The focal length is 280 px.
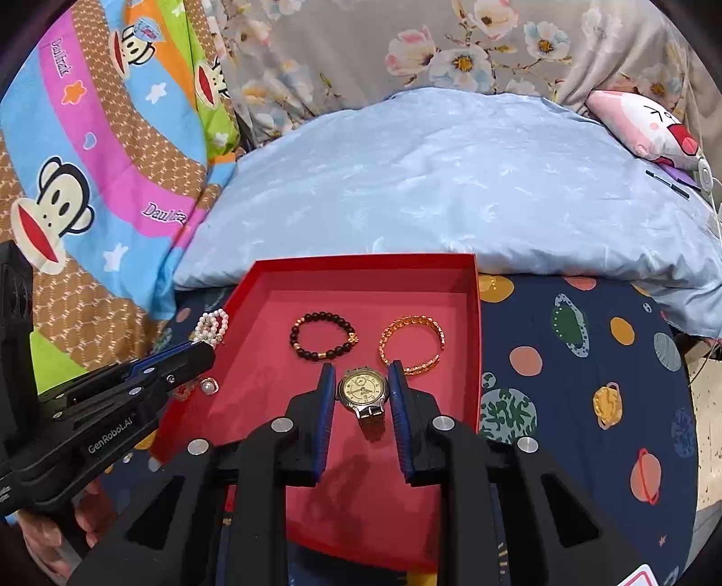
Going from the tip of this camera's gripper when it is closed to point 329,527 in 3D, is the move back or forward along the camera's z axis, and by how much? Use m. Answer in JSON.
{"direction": "forward", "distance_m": 0.020}

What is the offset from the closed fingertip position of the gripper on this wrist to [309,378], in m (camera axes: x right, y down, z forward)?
(-0.049, 0.031, 0.112)

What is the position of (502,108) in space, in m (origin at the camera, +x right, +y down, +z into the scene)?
(0.422, -0.588, 0.613)

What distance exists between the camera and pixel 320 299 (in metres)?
0.30

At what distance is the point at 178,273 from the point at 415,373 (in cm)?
37.8

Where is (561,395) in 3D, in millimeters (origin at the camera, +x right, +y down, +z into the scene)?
(157, 73, 172)

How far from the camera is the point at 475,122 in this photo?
573 millimetres

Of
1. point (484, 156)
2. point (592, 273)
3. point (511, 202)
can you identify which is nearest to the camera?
point (592, 273)

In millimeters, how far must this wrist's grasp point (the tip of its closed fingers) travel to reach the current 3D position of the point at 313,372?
127

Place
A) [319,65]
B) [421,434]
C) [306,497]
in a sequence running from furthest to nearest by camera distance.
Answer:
[319,65]
[306,497]
[421,434]

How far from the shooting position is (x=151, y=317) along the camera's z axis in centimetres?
33.8

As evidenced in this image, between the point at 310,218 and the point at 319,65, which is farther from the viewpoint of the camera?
the point at 319,65

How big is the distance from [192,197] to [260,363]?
0.43 meters

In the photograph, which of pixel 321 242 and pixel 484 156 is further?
pixel 484 156

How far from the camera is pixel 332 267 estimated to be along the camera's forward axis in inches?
11.16

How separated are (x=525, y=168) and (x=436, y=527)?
0.49 m

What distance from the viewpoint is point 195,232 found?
1.455ft

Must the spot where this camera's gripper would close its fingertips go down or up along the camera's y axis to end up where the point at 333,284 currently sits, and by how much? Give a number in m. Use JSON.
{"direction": "up", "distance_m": 0.057}

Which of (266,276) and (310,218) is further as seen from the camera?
(310,218)

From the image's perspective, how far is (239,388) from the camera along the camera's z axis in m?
0.25

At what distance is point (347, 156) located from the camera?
52.8 cm

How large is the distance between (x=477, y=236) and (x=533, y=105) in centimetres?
80.7

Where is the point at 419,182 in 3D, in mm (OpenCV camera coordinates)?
(83, -176, 376)

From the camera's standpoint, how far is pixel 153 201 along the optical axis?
0.43m

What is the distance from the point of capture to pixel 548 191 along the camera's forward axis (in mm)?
309

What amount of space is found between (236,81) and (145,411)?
106.3 centimetres
